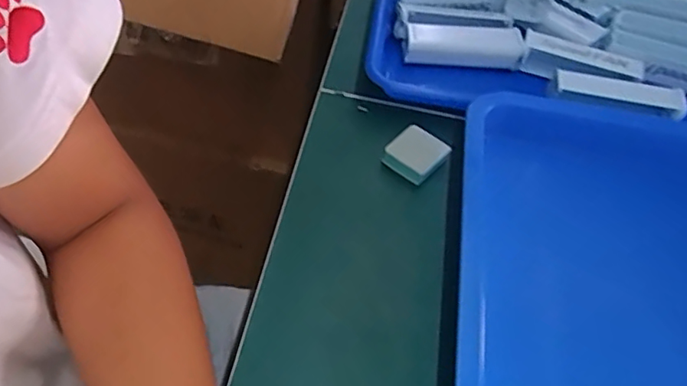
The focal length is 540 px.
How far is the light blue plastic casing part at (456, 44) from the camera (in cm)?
49.3
